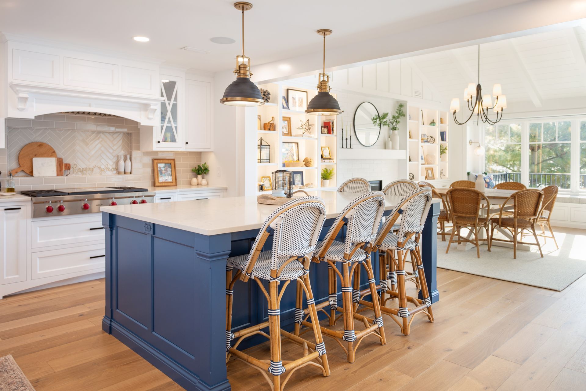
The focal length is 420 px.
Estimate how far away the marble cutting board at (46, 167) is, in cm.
466.0
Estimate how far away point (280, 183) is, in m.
3.600
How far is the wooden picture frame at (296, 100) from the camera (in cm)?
615.6
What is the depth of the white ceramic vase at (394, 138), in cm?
791.8
